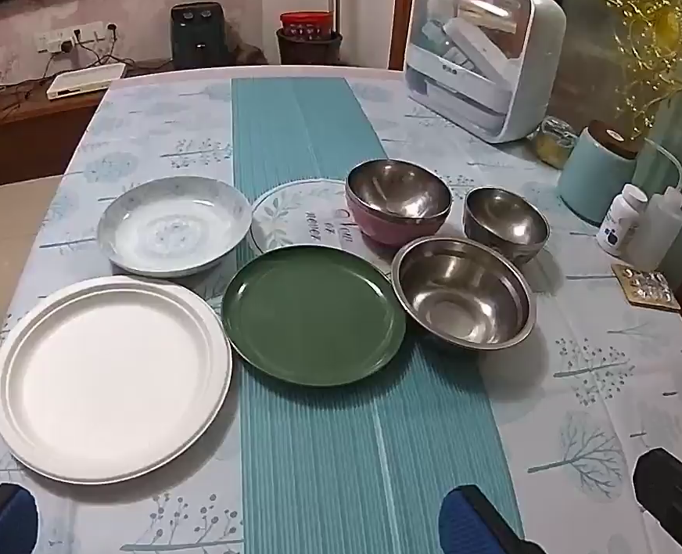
The 3D distance between the surface at (208, 519) and the surface at (342, 401) comes to 15.2 centimeters.
In camera coordinates, the surface at (148, 264) has a depth of 49.2 centimeters.
The surface at (140, 437) lies at a distance from the surface at (148, 264) of about 20.7 centimeters.
In this image, the depth of the surface at (432, 76) is roughly 81.2 centimeters.
From the viewpoint of this photo, the surface at (140, 437) is 35.3 centimeters away.
